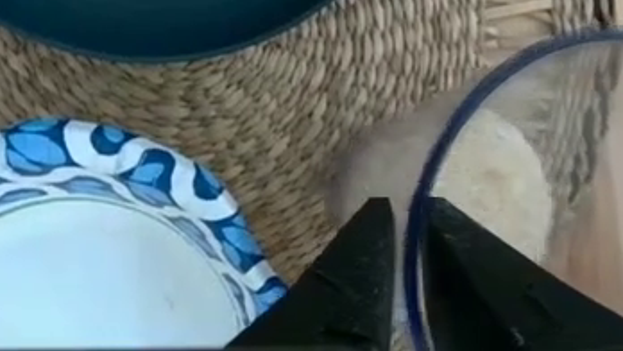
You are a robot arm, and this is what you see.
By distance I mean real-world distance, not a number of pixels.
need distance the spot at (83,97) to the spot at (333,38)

10.2 centimeters.

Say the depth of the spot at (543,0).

24.7 centimeters.

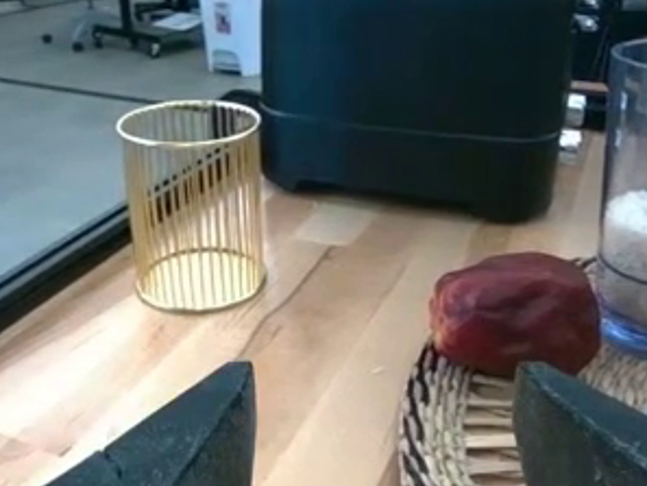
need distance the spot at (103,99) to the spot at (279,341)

352.0 centimeters.

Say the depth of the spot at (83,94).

370.4 centimeters.

